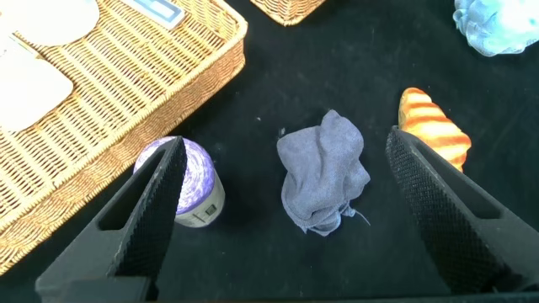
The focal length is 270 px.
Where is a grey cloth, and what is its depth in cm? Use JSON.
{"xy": [318, 151], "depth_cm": 29.0}
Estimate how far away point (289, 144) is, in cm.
29.8
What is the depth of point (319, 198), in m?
0.267
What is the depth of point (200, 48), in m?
0.374
